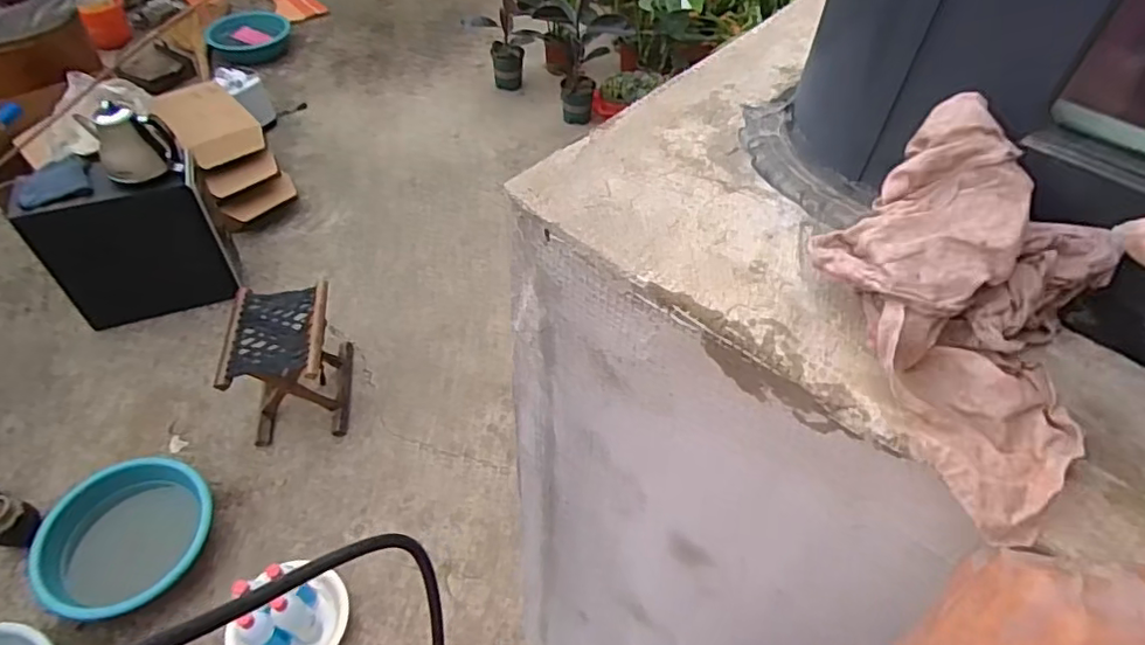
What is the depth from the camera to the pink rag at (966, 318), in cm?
27.3
